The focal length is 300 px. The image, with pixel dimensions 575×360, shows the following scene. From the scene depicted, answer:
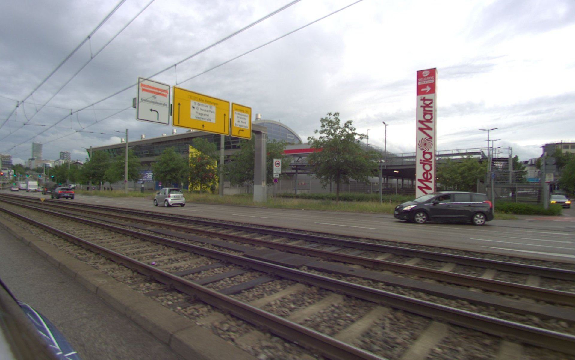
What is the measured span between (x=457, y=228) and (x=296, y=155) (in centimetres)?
4310

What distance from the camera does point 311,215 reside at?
62.9 ft

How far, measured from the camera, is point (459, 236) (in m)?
9.86

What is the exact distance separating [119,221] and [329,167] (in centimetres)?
1649

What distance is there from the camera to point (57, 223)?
1287cm

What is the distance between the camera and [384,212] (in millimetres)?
20763

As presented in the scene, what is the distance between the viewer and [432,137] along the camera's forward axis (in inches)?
805

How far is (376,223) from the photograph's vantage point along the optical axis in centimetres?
1431

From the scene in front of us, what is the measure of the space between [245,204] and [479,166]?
20.4m

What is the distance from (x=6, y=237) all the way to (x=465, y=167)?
2801cm

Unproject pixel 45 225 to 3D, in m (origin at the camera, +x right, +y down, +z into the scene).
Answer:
(-9.58, 1.81, 12.06)

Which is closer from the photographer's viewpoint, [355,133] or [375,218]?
[375,218]

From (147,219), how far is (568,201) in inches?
1682

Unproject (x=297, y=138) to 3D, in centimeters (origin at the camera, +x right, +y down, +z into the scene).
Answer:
(387, -1055, 7939)

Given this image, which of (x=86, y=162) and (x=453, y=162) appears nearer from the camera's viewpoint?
(x=453, y=162)

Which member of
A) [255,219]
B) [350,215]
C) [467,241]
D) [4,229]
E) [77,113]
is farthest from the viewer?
[77,113]

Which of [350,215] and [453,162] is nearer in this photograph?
[350,215]

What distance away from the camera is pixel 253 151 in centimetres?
3211

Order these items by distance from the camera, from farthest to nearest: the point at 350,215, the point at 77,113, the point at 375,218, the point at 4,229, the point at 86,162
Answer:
the point at 86,162 > the point at 77,113 > the point at 350,215 > the point at 375,218 > the point at 4,229

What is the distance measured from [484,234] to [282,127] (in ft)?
216

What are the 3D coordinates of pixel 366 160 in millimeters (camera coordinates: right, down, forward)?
(7155, -1551, 25525)

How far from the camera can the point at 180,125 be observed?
842 inches

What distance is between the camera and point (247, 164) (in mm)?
32684
